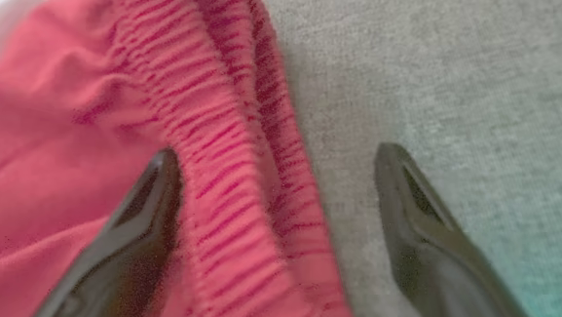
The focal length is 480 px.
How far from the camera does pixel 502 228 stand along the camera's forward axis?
85 millimetres

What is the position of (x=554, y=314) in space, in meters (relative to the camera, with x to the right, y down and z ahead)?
(0.042, 0.024, 0.076)

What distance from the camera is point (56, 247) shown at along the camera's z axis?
0.105 meters

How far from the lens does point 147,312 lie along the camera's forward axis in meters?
0.087

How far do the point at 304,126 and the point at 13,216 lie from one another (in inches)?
2.74

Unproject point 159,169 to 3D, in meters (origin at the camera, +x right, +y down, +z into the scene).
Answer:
(-0.024, 0.002, 0.097)

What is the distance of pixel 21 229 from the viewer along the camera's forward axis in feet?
0.356

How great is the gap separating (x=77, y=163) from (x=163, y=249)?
0.110ft

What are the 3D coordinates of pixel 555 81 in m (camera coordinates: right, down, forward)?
(0.056, -0.016, 0.097)

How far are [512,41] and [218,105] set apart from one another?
0.067 metres

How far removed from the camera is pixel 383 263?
0.091 m

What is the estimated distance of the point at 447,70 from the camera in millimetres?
109

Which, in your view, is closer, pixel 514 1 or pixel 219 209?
pixel 219 209

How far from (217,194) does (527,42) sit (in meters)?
0.075

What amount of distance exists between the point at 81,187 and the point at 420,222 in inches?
2.82

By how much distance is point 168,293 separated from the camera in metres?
0.089

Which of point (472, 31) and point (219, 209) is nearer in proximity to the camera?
point (219, 209)

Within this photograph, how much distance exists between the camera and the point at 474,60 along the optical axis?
10.7 centimetres

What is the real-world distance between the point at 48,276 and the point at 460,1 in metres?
0.116

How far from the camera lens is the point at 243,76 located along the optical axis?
0.103 m

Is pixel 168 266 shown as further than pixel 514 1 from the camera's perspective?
No
